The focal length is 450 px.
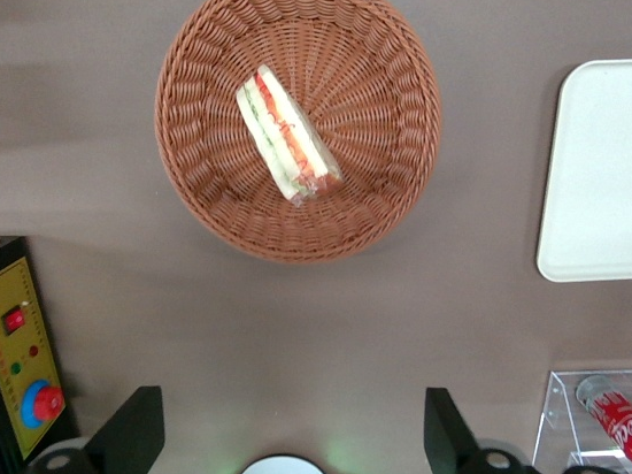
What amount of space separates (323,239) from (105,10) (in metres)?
0.334

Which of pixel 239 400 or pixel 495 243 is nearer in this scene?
pixel 495 243

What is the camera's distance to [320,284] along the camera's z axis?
0.581m

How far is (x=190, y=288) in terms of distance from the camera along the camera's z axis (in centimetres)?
58.5

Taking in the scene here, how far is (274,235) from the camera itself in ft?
1.715

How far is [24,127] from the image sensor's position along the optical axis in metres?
0.519

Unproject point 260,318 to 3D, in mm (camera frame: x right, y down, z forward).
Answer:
(-75, 109, 599)

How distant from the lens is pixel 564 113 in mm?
502

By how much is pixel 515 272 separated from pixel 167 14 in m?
0.510

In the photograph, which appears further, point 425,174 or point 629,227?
point 629,227

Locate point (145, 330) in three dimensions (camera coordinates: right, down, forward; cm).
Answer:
(-23.1, 12.8, 60.8)

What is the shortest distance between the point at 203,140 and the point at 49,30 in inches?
7.55

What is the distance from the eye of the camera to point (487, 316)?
23.40 inches

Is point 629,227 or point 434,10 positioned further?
point 629,227

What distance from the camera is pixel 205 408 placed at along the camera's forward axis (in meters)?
0.651

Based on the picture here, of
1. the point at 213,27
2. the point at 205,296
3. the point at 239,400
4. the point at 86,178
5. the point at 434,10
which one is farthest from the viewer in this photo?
the point at 239,400

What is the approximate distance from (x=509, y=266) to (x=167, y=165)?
43.4cm

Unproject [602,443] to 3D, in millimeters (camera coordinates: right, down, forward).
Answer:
(437, 315, 651)

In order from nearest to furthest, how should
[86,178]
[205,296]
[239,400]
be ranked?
[86,178] → [205,296] → [239,400]

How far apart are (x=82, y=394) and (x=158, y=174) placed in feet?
1.159

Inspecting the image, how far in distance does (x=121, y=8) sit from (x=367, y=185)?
0.321 meters

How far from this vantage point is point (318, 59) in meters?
0.476

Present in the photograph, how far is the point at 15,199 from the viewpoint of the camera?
0.548 meters
